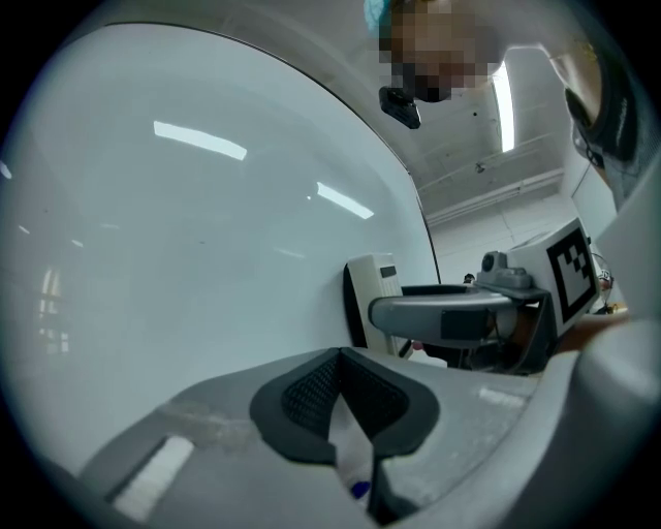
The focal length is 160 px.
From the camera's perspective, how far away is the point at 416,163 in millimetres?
2002

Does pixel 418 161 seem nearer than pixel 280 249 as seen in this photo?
No

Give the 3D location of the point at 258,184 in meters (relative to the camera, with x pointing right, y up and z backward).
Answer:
(-0.068, 0.075, -0.122)

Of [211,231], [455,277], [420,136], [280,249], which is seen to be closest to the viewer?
[211,231]

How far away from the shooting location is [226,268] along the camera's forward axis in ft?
0.312

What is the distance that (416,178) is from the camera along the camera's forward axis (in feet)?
7.305

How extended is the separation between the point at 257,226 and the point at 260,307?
64 millimetres

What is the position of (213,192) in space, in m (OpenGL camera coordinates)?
(-0.092, 0.057, -0.094)

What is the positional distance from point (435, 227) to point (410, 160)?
1.499 meters

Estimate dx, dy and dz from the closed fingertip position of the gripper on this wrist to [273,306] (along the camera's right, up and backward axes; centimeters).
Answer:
(-5.5, 2.3, -0.3)

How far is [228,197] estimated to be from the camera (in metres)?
0.103

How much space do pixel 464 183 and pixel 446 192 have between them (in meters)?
0.367

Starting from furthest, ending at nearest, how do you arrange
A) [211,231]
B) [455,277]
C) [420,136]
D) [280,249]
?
[455,277] > [420,136] > [280,249] > [211,231]

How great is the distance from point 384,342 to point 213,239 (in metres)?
0.167

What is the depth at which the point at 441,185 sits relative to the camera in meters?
2.245

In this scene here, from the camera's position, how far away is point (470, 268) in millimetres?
2340

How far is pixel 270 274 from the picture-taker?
0.383 feet

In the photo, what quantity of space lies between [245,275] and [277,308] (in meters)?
0.035

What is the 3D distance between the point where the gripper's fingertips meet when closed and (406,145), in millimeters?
2647

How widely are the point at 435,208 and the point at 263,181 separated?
345.7cm

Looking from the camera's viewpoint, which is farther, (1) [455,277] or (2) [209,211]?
(1) [455,277]

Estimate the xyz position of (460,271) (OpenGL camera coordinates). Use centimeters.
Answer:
(234.1, -7.3, -245.3)

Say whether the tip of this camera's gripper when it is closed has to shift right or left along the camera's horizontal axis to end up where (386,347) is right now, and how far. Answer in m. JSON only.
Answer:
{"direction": "right", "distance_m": 0.042}

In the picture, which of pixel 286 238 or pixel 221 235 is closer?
pixel 221 235

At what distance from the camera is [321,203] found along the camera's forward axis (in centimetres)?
17.1

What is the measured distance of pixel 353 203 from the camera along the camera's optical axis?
214 millimetres
